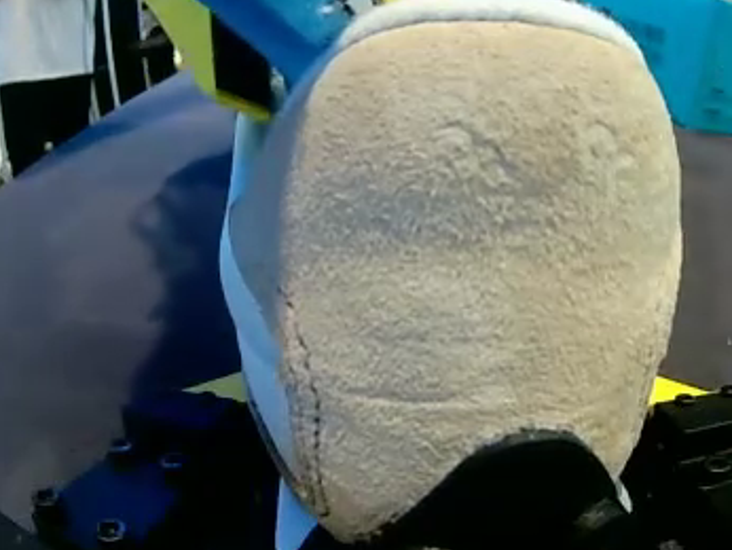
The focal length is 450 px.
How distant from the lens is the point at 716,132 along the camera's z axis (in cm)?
32.3

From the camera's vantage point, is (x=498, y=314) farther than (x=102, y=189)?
No

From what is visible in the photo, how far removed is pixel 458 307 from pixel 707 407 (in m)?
0.06

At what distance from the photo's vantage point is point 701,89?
302mm

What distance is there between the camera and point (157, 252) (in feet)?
0.71

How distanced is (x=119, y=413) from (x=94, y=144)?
0.34m

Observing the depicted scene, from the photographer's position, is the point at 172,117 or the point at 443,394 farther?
the point at 172,117

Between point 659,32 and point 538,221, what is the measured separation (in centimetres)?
48.8

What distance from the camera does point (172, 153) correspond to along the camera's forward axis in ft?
1.07

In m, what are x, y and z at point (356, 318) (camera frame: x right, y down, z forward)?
(-0.001, 0.005, 0.055)

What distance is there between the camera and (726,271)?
0.560ft

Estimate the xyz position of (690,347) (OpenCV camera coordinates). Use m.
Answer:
(0.125, 0.034, 0.141)

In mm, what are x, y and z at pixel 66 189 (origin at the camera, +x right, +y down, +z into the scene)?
(-241, -54, 291)

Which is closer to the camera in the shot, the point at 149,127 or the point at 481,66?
the point at 481,66

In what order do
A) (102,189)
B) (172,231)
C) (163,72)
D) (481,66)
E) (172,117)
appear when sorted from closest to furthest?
(481,66), (172,231), (102,189), (172,117), (163,72)

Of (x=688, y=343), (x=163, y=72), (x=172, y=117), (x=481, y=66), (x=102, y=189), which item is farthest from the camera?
(x=163, y=72)

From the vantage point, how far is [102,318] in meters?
0.18

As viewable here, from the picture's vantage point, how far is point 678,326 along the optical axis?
5.93 inches

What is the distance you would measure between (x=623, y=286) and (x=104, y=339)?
188 millimetres

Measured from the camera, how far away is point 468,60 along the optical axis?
1.73 inches

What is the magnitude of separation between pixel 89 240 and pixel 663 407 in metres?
0.28

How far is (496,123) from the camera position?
0.147 feet

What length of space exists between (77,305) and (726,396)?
0.792 ft
